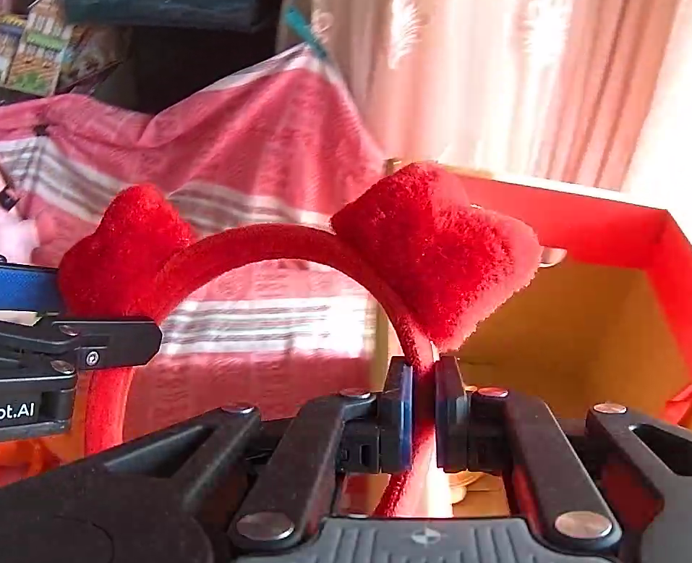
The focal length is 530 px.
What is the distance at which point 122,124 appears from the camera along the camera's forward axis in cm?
66.3

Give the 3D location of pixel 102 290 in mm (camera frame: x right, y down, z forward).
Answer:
(-95, 5, 195)

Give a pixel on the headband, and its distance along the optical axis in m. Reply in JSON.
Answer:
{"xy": [237, 252], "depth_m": 0.175}

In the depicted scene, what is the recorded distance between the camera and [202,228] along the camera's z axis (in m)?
0.703

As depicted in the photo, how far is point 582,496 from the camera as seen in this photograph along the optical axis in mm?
60

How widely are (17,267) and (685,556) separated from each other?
224 mm

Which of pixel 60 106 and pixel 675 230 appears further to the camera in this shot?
pixel 60 106

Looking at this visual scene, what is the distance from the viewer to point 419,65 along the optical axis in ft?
1.785

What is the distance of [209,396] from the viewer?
0.525m

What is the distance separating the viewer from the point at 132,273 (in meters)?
0.194

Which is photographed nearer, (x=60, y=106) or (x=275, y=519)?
(x=275, y=519)

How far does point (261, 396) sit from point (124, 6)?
0.571 metres

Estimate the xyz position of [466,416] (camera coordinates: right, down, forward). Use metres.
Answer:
(0.023, 0.027, 0.102)

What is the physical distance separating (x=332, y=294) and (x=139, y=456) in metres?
0.572

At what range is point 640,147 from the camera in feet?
1.959

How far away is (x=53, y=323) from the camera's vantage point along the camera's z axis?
153 mm

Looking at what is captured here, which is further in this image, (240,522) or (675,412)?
(675,412)

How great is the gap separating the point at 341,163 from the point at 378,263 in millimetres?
493
